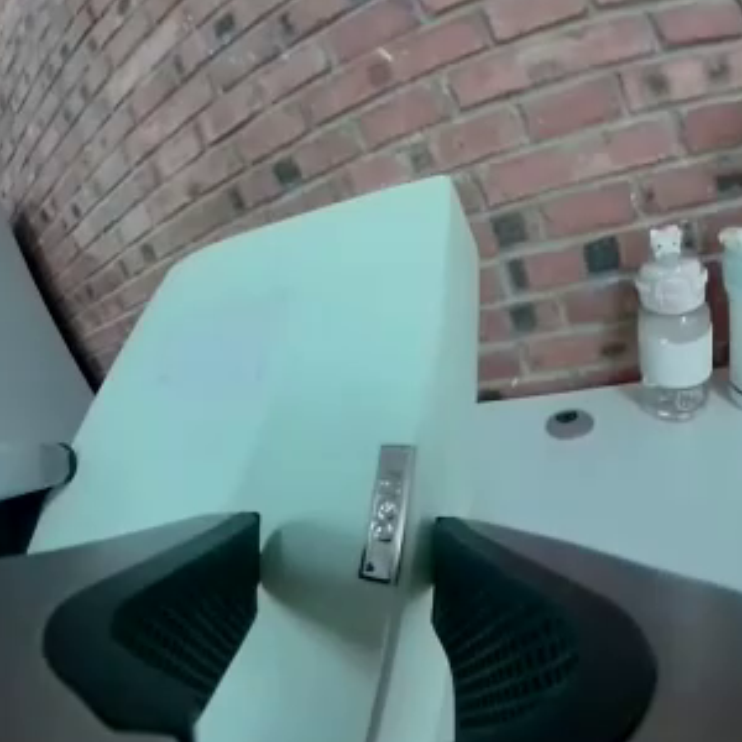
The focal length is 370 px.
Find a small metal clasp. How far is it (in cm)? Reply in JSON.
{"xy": [392, 518], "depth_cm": 8.8}
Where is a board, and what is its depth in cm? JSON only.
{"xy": [290, 354], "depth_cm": 12.6}
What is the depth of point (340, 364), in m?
0.116
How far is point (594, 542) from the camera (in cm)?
26.3
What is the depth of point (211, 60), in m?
0.457
